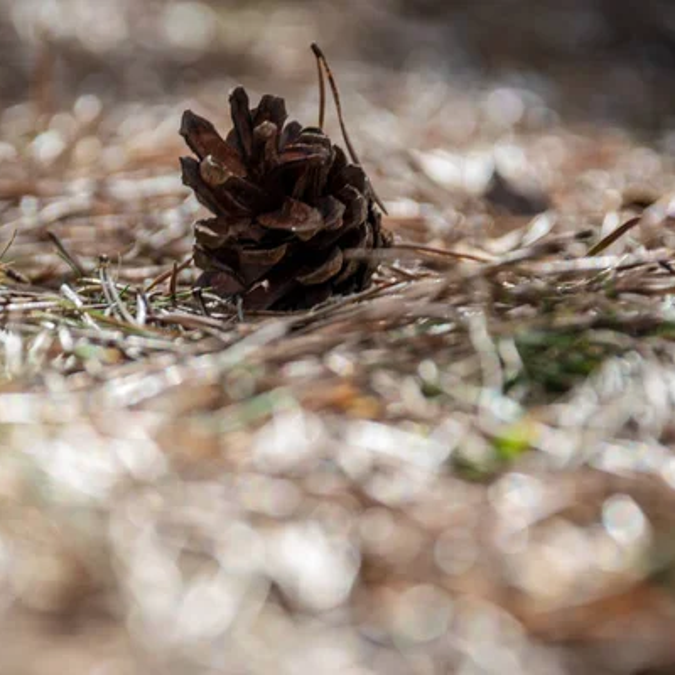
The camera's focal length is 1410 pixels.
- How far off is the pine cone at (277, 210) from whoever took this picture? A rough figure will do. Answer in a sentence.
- From the look of it, the pine cone at (277, 210) is 12 inches from the camera.
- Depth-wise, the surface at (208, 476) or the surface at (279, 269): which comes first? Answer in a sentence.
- Looking at the surface at (208, 476) and the surface at (279, 269), what sits nearer the lens is the surface at (208, 476).
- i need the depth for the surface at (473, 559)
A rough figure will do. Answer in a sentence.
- In this image, the depth of the surface at (473, 559) is roughly 9 inches.
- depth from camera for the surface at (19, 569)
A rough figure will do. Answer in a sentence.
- Seen from the camera, the surface at (19, 569) lies at a depth of 9 inches.
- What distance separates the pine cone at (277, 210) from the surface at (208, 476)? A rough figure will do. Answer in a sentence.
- The distance of the pine cone at (277, 210) from the surface at (208, 476) is about 3 inches.
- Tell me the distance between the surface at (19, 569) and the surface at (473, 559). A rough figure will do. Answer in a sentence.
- From the surface at (19, 569) to the surface at (473, 559) it is 3 inches.
